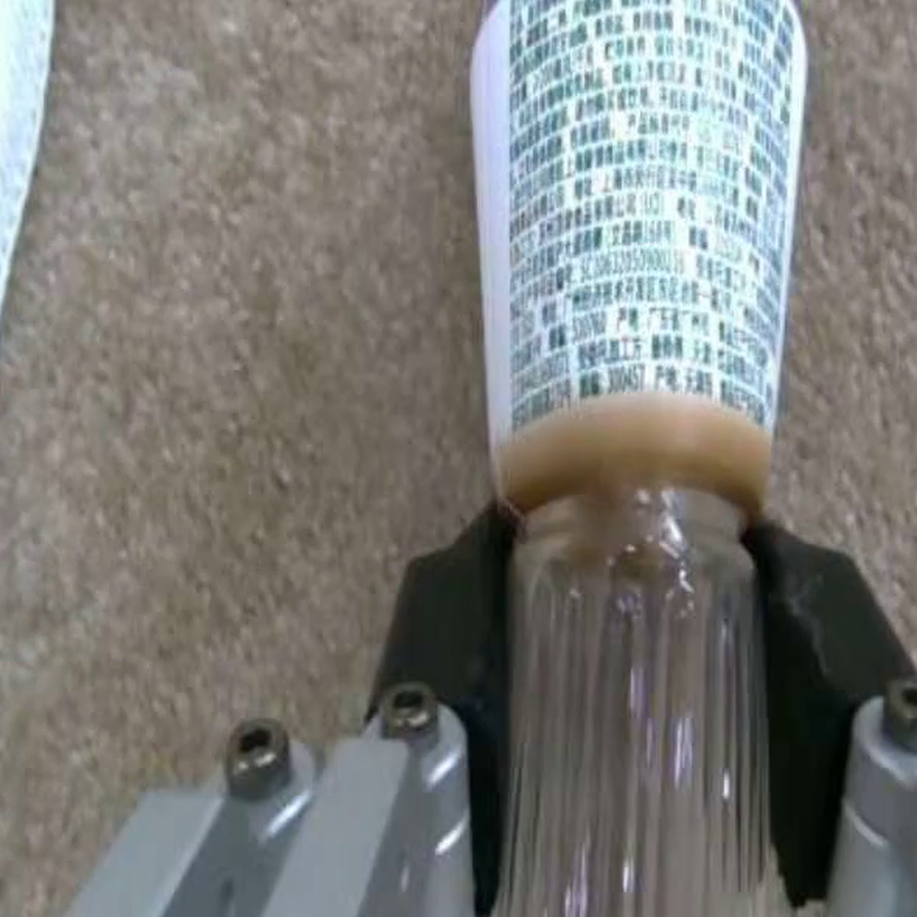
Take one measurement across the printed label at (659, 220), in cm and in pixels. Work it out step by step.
Real size ≈ 5.2 cm
Endpoints: (481, 220), (793, 220)
Size in the image = 793 - 481 = 312 px
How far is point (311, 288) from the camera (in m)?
0.180
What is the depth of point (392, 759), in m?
0.078
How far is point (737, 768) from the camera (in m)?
0.105
